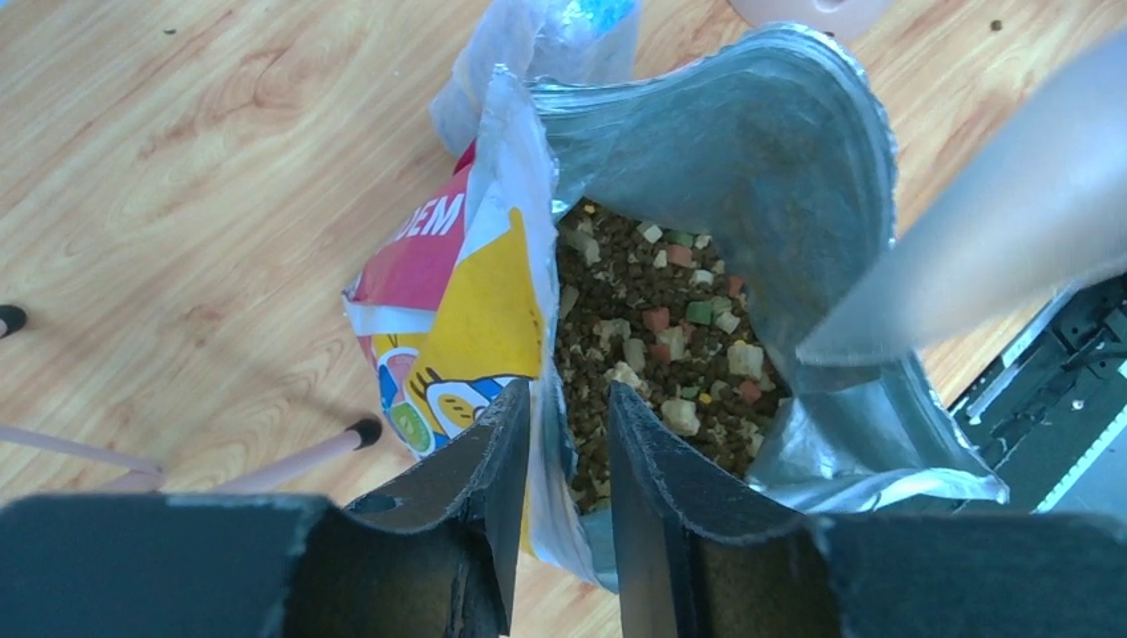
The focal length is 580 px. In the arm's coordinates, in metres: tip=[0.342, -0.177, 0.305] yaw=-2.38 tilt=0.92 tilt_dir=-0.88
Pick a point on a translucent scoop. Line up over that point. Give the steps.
Translucent scoop: pixel (1020, 233)
Spot straight below the gripper: (532, 357)
Gap right in the picture ≈ 0.083 m
Gap up in the picture ≈ 0.036 m
Picture right, in the arm's axes = (cos(yaw), sin(yaw)) = (cos(-2.38), sin(-2.38)) = (-0.724, -0.690)
Picture up, in the arm's axes = (-sin(yaw), cos(yaw)) = (0.690, -0.724)
Move = gap right × picture right + gap up × picture up = 0.083 × (-0.724, -0.690) + 0.036 × (0.690, -0.724) = (-0.035, -0.083) m
New position = tip + move = (0.342, -0.177) + (-0.035, -0.083) = (0.307, -0.260) m
Length of the move = √((-0.035)² + (-0.083)²) = 0.090 m
Already lined up (within 0.02 m)? 0.090 ≥ 0.02, so no
